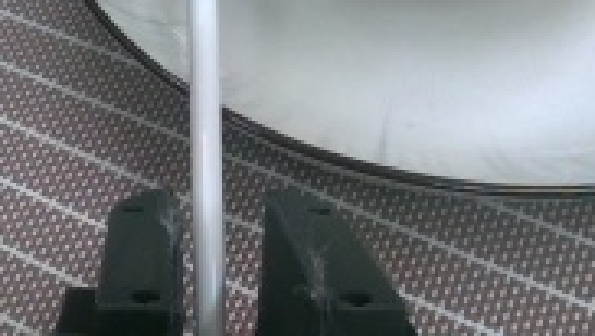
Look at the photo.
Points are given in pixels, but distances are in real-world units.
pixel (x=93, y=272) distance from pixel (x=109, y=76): 46 mm
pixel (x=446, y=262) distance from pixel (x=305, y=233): 58 mm
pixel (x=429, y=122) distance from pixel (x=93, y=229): 69 mm
